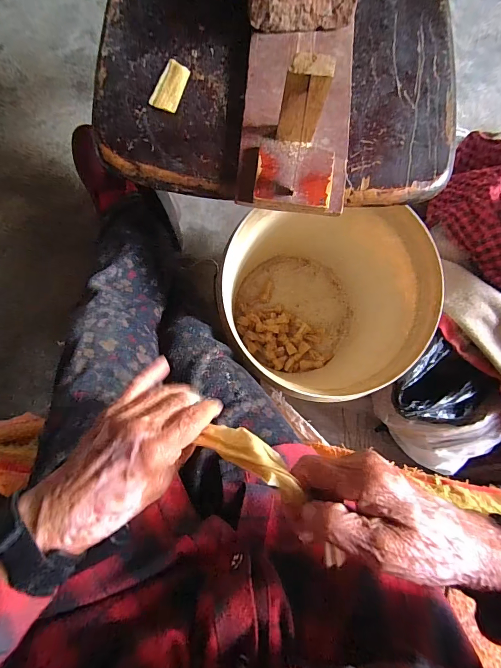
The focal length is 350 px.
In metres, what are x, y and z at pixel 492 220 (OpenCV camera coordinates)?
(0.402, -0.189, 0.582)

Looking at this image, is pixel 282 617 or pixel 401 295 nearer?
pixel 282 617

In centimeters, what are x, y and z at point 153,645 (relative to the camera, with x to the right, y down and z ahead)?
(-6.7, 21.7, 24.4)

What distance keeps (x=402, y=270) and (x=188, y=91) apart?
0.393 m

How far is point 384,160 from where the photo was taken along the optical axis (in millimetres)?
405

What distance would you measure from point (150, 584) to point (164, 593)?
0.016m

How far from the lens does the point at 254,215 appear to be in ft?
1.582

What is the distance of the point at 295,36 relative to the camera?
400 mm

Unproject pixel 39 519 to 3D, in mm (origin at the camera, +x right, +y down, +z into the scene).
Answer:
(-134, 118, 223)

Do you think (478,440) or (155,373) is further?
(478,440)

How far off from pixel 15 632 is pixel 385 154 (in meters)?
0.527

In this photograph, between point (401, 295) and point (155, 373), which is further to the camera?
point (401, 295)

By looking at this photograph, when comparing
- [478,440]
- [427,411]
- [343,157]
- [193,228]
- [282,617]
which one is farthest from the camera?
[193,228]

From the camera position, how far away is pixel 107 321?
397 millimetres

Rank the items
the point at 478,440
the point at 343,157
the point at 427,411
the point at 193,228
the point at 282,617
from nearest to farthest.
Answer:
the point at 282,617
the point at 343,157
the point at 427,411
the point at 478,440
the point at 193,228

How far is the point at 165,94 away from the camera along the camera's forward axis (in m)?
0.397

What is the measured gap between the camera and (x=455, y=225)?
0.613m

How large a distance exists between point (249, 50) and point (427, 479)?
58.4cm

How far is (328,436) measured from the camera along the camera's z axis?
74.2 cm

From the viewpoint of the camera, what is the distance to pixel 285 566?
0.292 m

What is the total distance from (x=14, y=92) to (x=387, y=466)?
1129mm

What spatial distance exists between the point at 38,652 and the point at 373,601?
26.3 cm

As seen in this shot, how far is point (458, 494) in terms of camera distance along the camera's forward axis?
45.0cm
